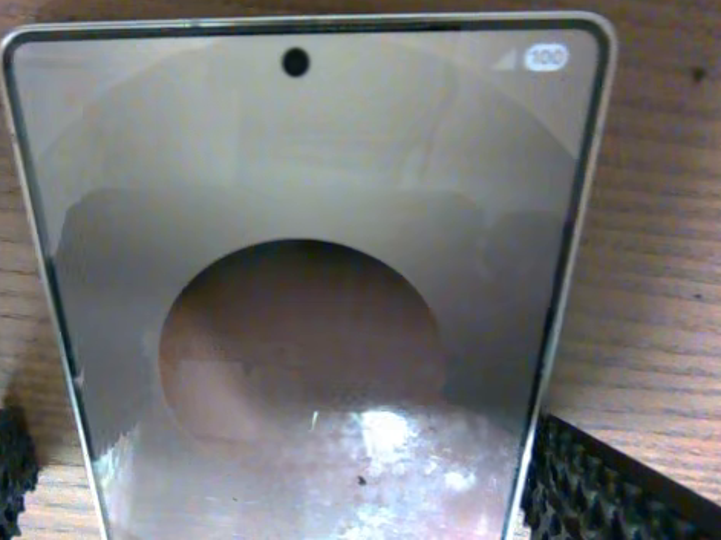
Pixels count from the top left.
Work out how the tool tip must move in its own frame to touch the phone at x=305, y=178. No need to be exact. 0.00 m to the right, then 0.05 m up, then 0.00 m back
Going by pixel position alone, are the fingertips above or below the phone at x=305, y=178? below
